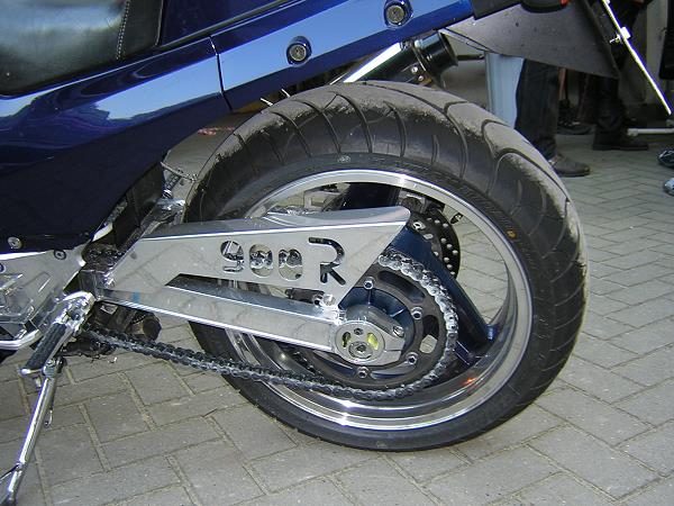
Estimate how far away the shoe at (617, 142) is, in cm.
395.4
